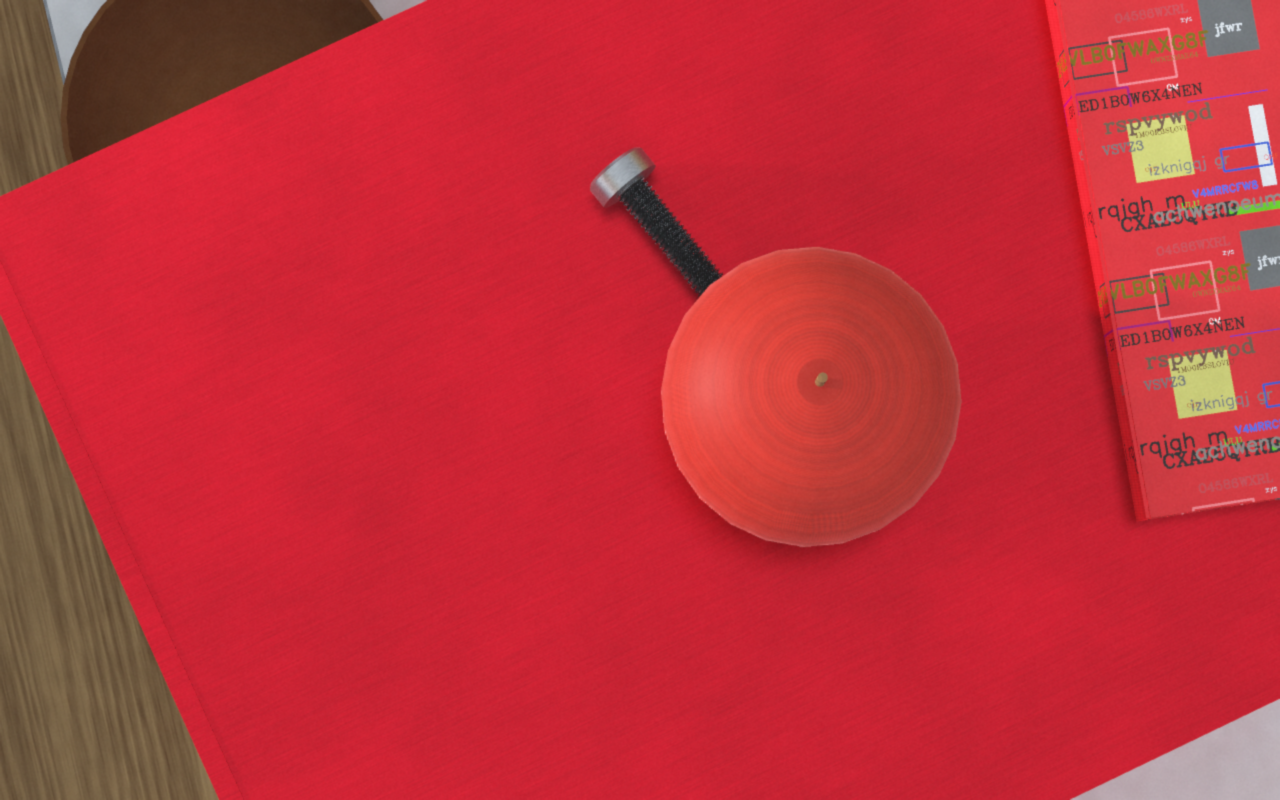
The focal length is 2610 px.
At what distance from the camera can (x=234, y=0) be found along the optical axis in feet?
4.30

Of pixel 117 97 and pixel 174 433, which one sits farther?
pixel 117 97

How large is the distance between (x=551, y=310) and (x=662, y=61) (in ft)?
0.26

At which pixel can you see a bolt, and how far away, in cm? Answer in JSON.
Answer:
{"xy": [653, 215], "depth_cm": 73.6}

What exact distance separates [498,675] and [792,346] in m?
0.14

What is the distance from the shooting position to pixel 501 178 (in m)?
0.75

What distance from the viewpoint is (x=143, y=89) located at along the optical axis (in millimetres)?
1313

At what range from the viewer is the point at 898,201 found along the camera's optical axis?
75.0 cm

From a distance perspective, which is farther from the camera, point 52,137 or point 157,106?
point 52,137

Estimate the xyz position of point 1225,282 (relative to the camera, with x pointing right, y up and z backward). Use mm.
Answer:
(164, 33, -732)

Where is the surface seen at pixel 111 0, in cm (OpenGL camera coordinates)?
(-25.9, 19.6, -128.1)

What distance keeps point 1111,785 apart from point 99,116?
601 mm

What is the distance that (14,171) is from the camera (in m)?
2.19

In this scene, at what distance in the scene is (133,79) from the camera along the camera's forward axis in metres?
1.31

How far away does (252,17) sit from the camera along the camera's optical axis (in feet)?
4.32

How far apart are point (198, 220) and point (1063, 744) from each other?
28.8cm

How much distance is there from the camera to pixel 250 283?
0.75 m
